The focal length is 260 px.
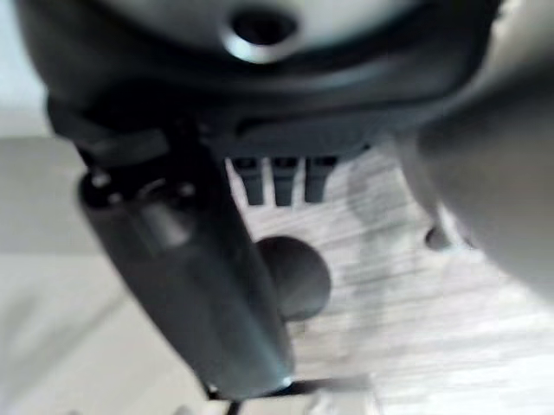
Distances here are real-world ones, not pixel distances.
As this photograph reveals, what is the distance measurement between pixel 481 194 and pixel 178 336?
150mm

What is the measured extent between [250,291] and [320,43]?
0.094 meters

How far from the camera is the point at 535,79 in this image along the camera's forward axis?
0.279ft

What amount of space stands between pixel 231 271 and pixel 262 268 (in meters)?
0.027

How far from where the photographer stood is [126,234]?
0.080 metres

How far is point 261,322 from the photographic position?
124 mm

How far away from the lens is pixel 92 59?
0.050 metres

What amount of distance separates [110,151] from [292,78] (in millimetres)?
54

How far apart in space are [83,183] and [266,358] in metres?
0.114

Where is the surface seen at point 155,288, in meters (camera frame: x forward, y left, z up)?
(0.096, 0.044, -0.026)

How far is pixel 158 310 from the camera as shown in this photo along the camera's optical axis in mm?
105

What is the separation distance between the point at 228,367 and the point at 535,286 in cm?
15.0

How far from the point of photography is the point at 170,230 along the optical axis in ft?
0.265

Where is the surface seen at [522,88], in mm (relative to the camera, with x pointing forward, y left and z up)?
(88, -84, 44)

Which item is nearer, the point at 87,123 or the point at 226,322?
the point at 87,123

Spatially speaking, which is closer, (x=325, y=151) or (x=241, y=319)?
(x=325, y=151)

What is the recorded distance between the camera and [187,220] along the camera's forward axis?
82 millimetres

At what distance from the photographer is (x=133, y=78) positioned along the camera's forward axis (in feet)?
0.175

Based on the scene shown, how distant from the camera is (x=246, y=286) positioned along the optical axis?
110 mm

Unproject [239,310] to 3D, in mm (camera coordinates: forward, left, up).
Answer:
(112, 16, -40)
